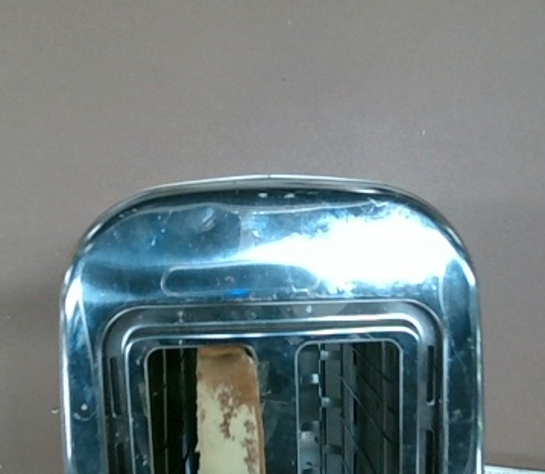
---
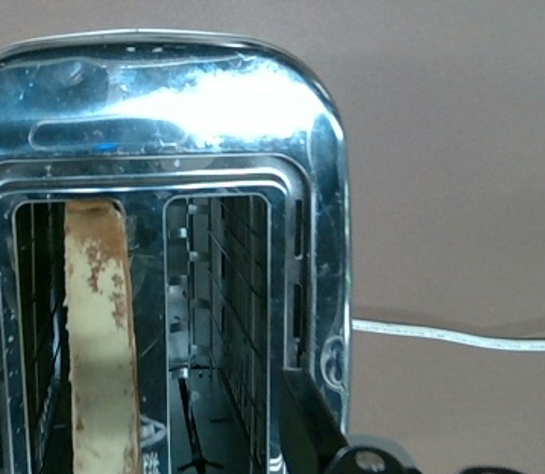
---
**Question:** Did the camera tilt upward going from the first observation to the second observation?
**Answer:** no

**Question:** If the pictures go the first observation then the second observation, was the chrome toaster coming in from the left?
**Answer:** no

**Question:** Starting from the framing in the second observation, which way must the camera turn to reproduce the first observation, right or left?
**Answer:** left

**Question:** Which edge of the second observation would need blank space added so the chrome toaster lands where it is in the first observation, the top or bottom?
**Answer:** top

